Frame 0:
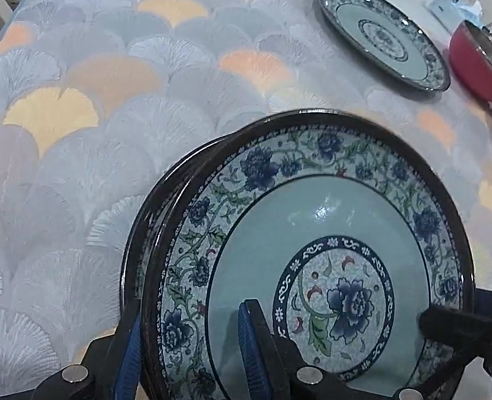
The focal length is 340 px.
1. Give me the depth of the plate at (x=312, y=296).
approx. 14.3 centimetres
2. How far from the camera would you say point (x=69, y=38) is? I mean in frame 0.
approx. 19.9 centimetres
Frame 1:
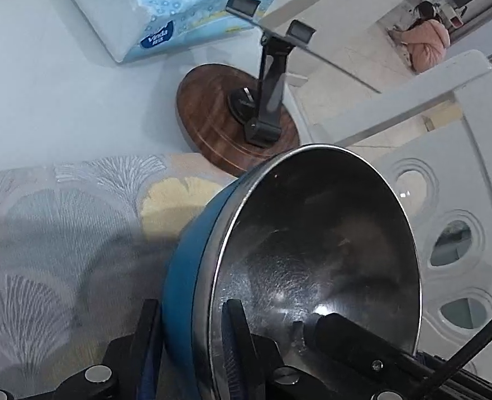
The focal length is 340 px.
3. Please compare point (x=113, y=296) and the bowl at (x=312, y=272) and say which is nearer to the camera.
point (x=113, y=296)
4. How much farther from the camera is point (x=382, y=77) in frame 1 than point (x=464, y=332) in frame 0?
245.9 centimetres
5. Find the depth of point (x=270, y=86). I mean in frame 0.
approx. 23.6 centimetres
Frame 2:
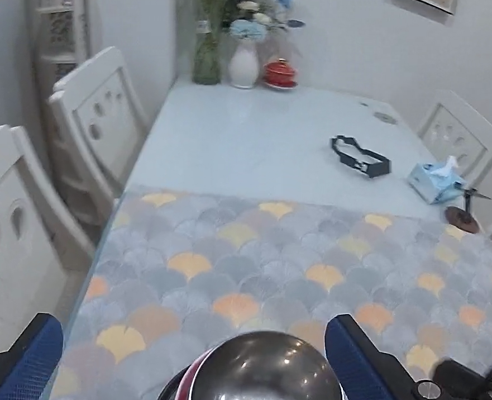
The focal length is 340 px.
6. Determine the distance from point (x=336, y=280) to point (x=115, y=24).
approx. 87.7 centimetres
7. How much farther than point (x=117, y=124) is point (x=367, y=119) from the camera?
approx. 23.6 centimetres
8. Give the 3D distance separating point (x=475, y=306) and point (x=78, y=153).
approx. 77.7 centimetres
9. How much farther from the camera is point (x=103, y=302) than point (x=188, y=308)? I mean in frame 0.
approx. 2.4 centimetres
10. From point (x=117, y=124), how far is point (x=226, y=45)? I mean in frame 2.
approx. 45.9 centimetres
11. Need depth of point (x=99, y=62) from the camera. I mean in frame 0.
approx. 19.7 centimetres
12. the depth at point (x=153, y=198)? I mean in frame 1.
approx. 15.7 centimetres
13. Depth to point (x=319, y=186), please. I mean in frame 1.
approx. 14.6 centimetres
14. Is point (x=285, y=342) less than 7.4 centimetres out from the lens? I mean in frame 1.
no
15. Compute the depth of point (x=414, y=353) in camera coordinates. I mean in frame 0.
approx. 15.2 centimetres
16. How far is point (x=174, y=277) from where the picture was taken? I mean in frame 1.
approx. 10.3 centimetres
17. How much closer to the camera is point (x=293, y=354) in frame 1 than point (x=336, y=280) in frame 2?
31.8 centimetres
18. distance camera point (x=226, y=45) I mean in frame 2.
approx. 101.4 centimetres
